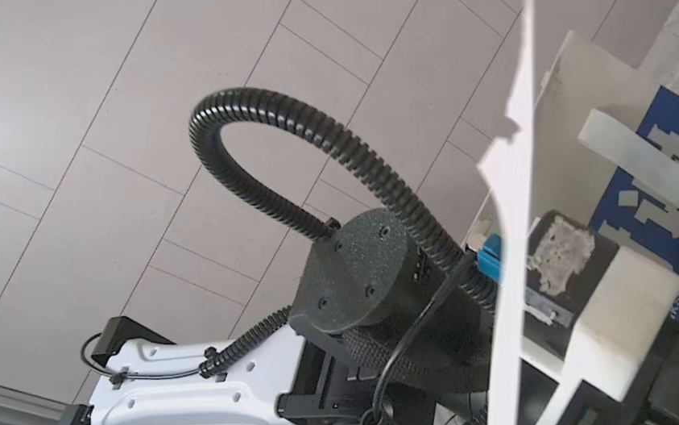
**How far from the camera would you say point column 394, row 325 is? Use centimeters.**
24.2 cm.

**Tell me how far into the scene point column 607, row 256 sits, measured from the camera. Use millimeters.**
163 mm.

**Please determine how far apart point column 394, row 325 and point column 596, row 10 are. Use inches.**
27.5 in.

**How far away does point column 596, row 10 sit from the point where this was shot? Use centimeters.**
74.4 cm.

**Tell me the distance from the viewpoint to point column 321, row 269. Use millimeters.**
267 mm.

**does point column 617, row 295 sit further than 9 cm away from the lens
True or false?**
True.

